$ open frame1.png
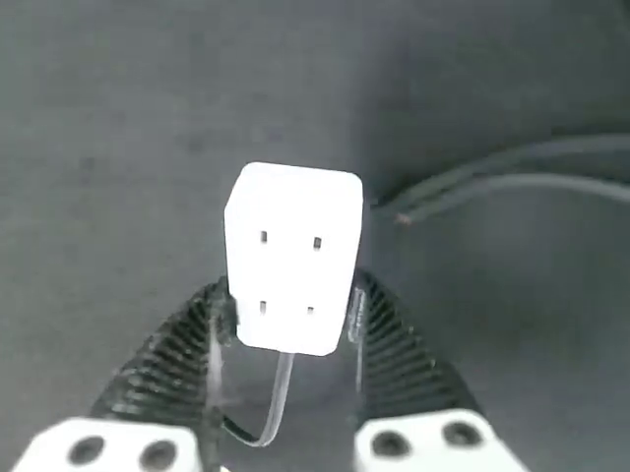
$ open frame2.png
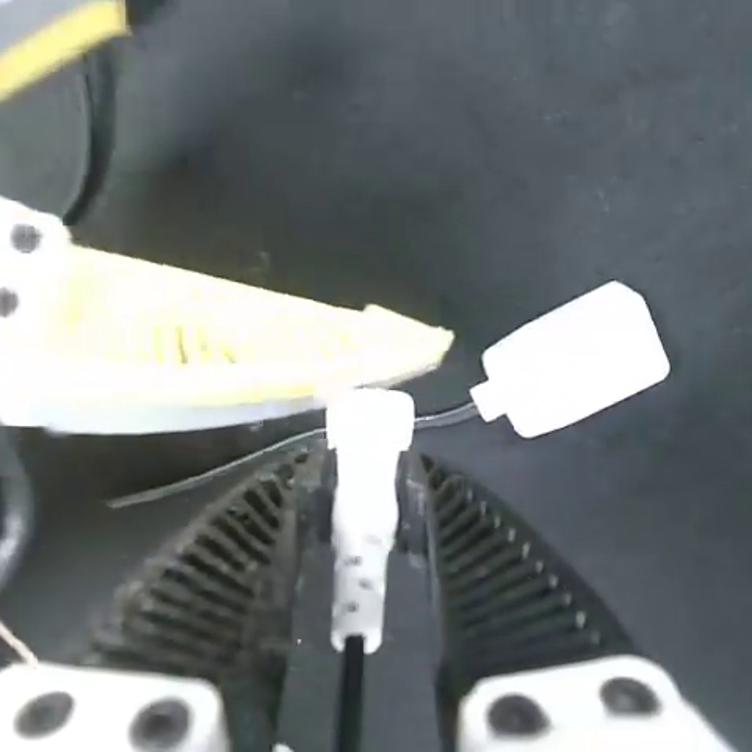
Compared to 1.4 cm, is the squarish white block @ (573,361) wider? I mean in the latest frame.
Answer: yes
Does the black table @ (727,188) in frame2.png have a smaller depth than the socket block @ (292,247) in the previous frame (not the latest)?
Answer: no
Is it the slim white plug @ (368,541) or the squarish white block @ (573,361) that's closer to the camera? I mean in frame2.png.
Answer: the slim white plug
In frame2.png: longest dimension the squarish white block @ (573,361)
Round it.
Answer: 6 cm
